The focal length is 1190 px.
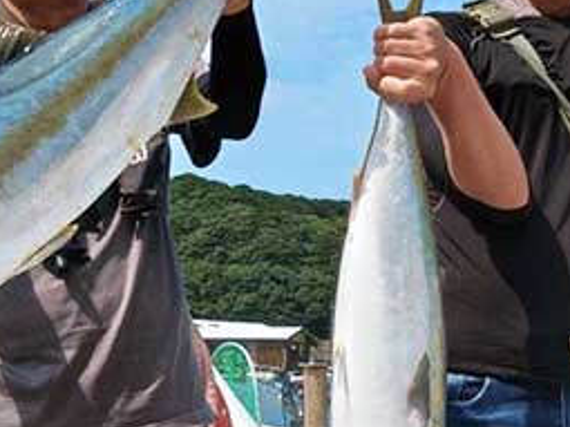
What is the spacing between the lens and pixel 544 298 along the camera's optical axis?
6.00 feet

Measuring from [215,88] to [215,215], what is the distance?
40 cm

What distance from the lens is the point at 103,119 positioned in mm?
1517

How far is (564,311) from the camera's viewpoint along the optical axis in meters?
1.84

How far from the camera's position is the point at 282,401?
394 centimetres

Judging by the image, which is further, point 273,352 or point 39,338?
point 273,352

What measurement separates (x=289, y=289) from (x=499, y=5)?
64 cm

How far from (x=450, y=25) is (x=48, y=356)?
830mm

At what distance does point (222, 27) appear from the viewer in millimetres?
1725

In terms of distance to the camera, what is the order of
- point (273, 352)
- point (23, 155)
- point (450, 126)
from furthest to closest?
point (273, 352), point (450, 126), point (23, 155)

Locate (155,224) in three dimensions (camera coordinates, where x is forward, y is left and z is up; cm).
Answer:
(185, 20, -2)

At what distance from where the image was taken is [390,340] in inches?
64.3

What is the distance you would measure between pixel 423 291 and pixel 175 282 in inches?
16.7

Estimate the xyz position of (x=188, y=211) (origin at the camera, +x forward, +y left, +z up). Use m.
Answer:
(2.10, 0.17, 0.00)

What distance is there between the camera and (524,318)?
1.82 metres

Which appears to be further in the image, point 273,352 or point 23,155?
point 273,352

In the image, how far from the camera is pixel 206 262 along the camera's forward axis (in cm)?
221

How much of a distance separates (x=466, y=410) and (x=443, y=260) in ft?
0.77

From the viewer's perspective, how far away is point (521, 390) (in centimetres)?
182

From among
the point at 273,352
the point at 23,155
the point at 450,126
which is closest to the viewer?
the point at 23,155

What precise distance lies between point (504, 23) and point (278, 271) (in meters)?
0.61

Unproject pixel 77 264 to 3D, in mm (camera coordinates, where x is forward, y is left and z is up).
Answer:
(1812, 319, -79)
